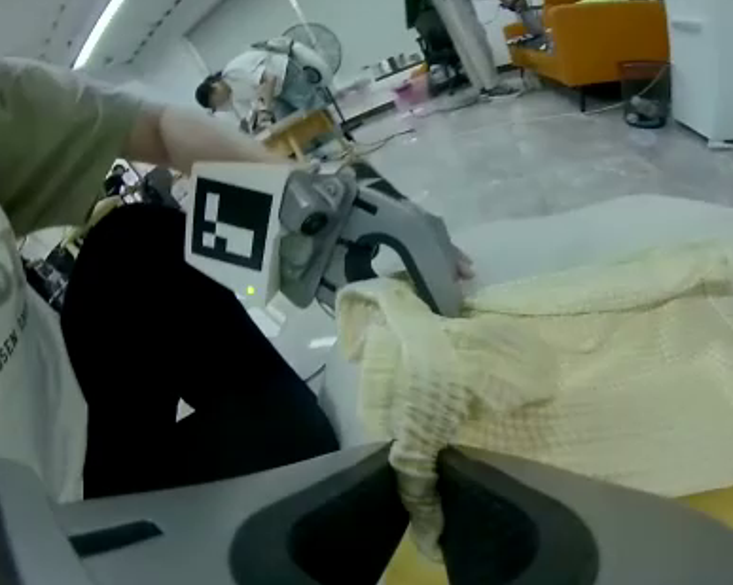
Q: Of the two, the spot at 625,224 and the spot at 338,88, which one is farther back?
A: spot at 338,88
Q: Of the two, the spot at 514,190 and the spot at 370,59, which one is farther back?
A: spot at 370,59
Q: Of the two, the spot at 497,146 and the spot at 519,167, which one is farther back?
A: spot at 497,146
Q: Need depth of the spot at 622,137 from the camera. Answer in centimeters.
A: 78.0
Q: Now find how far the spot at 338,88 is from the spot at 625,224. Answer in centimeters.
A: 403.5
